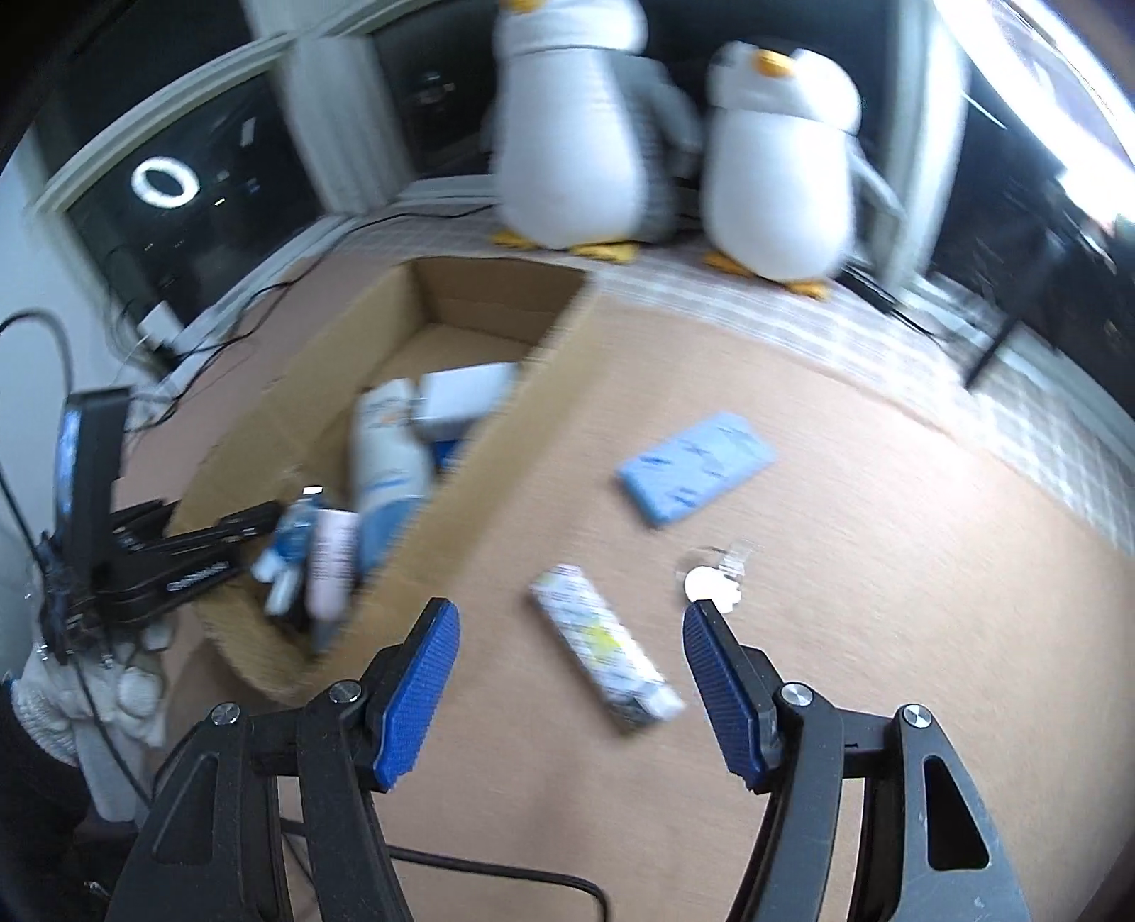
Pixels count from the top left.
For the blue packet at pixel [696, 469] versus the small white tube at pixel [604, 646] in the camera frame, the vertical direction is up.
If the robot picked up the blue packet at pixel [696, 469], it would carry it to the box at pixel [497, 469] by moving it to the left in the frame.
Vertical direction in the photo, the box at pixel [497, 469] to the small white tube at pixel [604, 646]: down.
